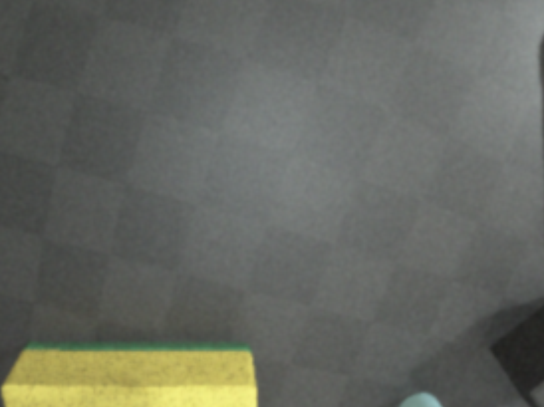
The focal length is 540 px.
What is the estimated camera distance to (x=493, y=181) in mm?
203

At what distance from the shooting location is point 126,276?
0.200 metres

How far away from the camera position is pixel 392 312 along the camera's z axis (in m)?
0.214

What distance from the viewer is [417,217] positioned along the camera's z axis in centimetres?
20.5

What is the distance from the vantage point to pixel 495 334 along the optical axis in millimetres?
221
